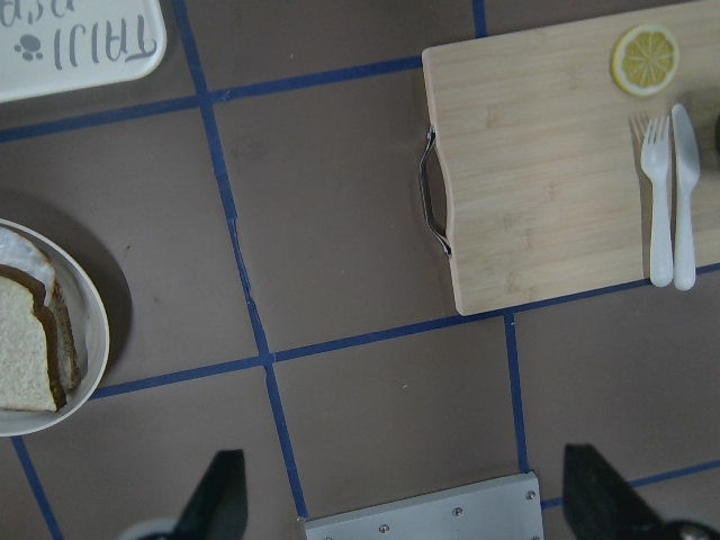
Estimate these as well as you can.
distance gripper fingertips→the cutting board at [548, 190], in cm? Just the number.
36.4

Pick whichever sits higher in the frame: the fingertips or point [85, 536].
the fingertips

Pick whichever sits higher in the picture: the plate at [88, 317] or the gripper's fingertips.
the plate at [88, 317]

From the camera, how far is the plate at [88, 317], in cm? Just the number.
46.3

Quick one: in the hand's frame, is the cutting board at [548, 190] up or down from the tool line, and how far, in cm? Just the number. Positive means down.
-9.4

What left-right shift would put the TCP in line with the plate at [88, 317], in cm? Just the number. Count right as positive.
-25.5

